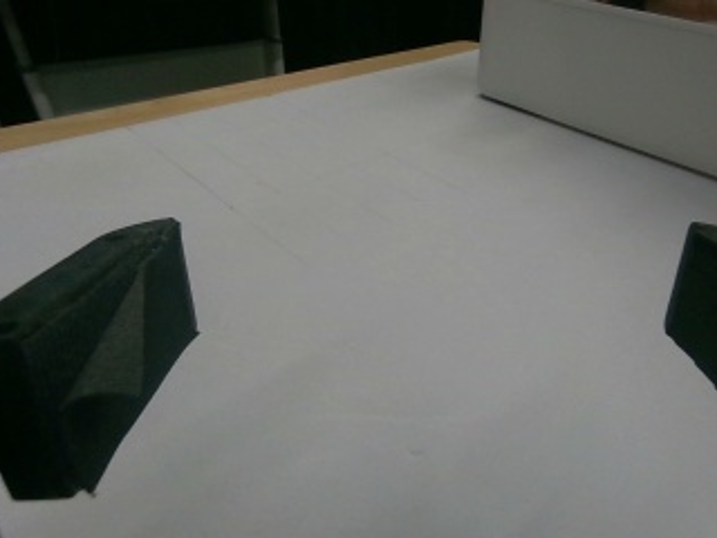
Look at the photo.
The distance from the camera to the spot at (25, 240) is 26.1 centimetres.
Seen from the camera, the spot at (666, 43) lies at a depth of 30.7 centimetres.
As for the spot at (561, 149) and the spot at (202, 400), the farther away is the spot at (561, 149).
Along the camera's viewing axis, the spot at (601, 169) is 33.8 centimetres out.
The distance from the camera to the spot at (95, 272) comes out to 6.9 centimetres.
